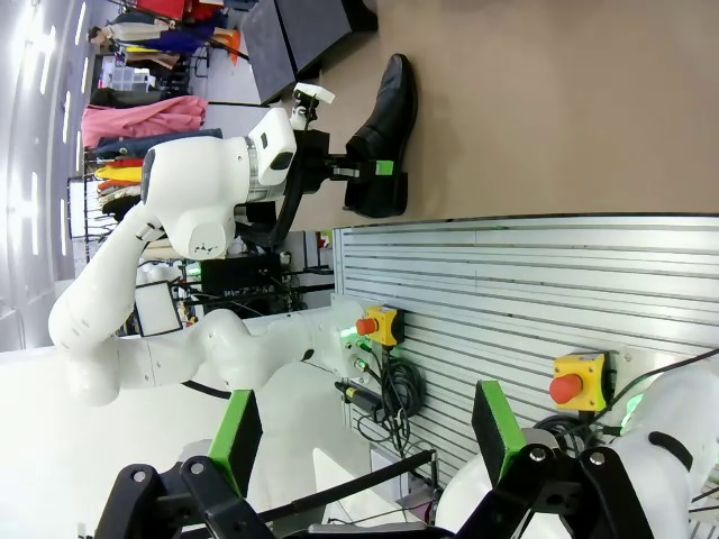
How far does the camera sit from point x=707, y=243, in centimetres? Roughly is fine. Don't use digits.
thirty-eight centimetres

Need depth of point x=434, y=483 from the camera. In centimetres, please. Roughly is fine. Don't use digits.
eighty-six centimetres

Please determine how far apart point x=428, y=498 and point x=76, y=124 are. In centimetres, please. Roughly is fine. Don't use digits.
five hundred forty-two centimetres

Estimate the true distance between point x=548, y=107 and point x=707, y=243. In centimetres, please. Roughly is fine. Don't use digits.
twenty-seven centimetres

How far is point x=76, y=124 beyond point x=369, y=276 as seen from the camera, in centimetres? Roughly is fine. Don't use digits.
two hundred ninety-seven centimetres

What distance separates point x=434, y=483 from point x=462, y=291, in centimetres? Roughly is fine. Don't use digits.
forty-six centimetres

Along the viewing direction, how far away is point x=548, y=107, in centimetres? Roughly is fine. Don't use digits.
forty-three centimetres

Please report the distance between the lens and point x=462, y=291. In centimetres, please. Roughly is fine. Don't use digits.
seventy-seven centimetres

